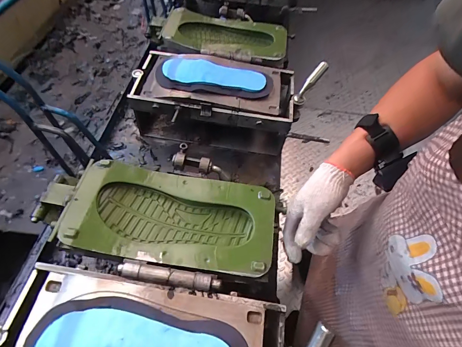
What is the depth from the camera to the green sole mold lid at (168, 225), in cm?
48.8
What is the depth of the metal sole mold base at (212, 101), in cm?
69.3
